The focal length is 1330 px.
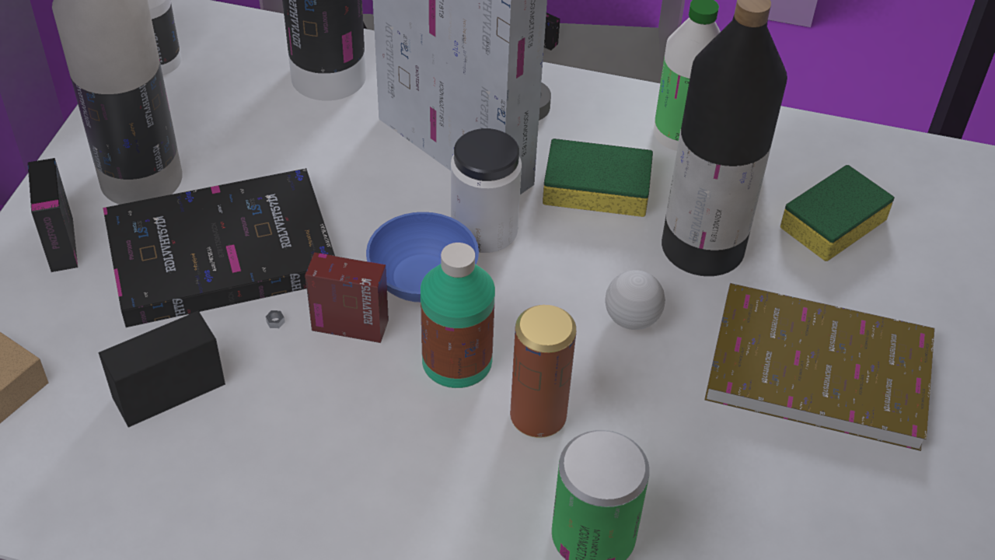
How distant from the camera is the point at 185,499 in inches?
46.21

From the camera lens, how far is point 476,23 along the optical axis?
1.28 meters

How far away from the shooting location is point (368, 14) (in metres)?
3.17

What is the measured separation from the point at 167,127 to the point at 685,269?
0.55m

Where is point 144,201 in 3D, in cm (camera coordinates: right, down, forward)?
(-36.7, -8.2, 138.4)

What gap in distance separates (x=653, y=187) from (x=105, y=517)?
26.25 inches

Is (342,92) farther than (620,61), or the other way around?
(620,61)

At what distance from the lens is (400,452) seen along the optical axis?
3.982 ft

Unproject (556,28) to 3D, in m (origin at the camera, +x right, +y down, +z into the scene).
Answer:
(0.137, -0.581, 3.072)

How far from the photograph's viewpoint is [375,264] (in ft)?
4.12

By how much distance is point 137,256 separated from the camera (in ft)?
4.37

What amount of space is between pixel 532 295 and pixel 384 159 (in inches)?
10.01

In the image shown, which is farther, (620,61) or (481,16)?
(620,61)

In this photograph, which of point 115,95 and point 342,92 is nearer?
point 115,95

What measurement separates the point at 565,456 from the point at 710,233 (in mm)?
343

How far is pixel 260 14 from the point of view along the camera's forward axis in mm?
1641

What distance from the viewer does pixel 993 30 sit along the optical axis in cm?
251.0
